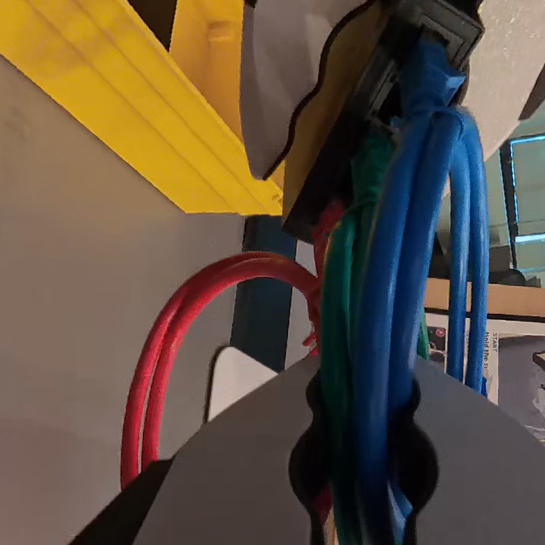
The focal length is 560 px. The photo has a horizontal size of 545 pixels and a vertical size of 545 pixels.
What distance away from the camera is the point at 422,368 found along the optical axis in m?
0.114

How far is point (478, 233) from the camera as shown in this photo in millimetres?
176

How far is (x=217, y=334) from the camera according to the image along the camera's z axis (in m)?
0.521

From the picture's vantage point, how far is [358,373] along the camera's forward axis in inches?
3.94

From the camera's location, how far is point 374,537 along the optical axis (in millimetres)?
99

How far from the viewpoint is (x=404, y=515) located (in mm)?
105

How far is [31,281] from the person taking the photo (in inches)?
14.14

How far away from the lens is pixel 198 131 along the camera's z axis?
15.06 inches
